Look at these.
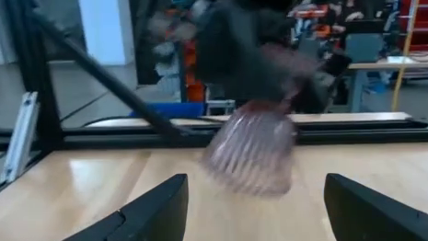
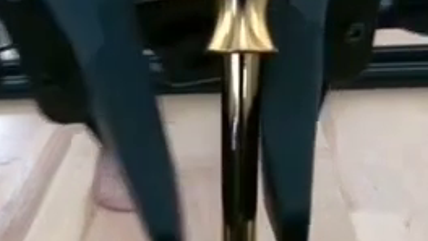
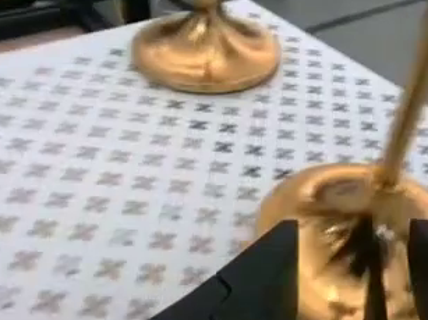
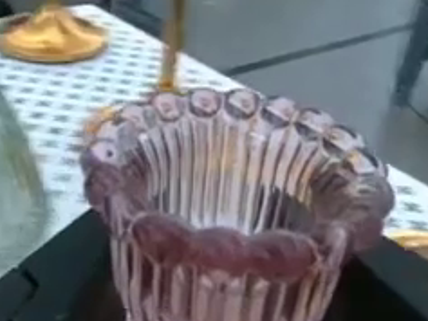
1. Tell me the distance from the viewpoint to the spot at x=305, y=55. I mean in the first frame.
The spot at x=305, y=55 appears at a camera distance of 0.216 meters.
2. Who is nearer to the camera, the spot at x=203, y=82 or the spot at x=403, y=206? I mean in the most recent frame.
Between the spot at x=203, y=82 and the spot at x=403, y=206, the lens is nearest to the spot at x=403, y=206.
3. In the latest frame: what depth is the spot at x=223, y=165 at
The spot at x=223, y=165 appears at a camera distance of 0.097 meters.
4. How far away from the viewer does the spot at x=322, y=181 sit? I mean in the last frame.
The spot at x=322, y=181 has a depth from the camera of 0.090 meters.
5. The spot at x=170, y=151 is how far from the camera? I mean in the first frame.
The depth of the spot at x=170, y=151 is 0.527 meters.
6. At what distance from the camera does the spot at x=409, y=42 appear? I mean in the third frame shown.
The camera sees the spot at x=409, y=42 at a depth of 2.377 meters.
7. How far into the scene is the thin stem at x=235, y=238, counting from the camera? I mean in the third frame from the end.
The thin stem at x=235, y=238 appears at a camera distance of 0.091 meters.
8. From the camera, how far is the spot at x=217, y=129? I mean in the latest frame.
The spot at x=217, y=129 has a depth from the camera of 0.096 meters.
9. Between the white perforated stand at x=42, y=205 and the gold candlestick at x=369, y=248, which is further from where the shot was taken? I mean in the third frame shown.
Of the gold candlestick at x=369, y=248 and the white perforated stand at x=42, y=205, the one farther from the camera is the white perforated stand.
